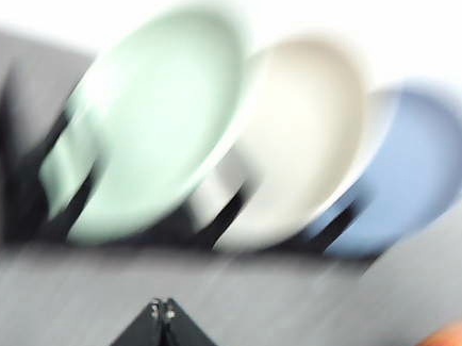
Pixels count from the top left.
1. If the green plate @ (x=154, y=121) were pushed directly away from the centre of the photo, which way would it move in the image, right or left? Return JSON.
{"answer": "left"}
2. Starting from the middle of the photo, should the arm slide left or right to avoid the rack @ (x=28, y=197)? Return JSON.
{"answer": "right"}
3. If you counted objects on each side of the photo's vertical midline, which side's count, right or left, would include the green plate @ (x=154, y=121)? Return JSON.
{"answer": "left"}
